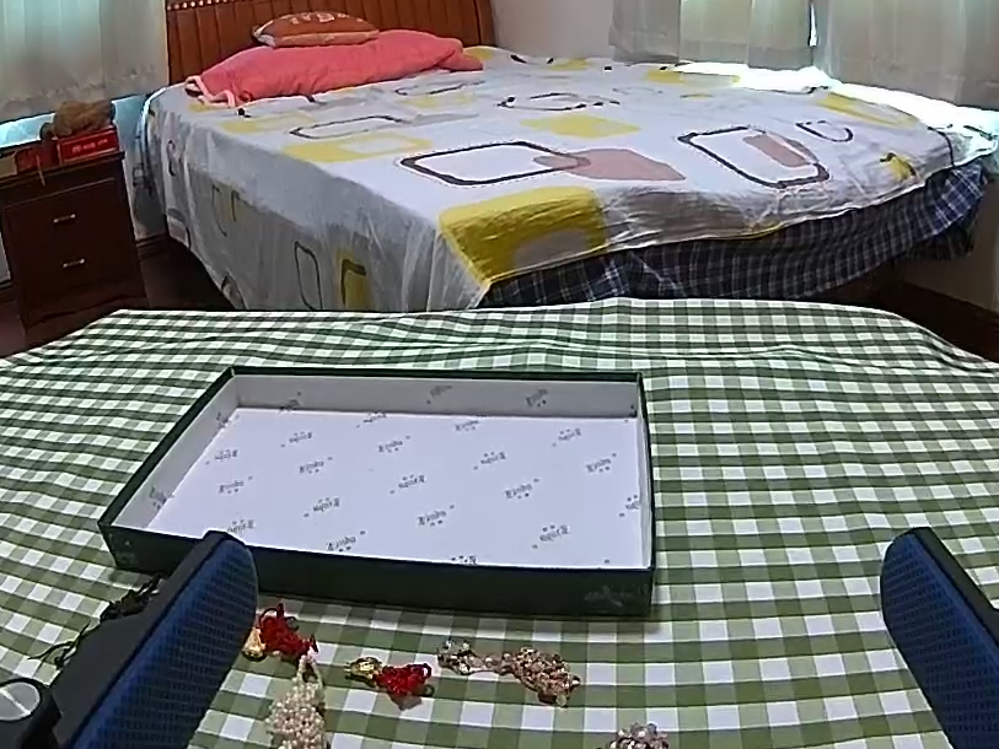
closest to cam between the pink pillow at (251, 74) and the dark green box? the dark green box
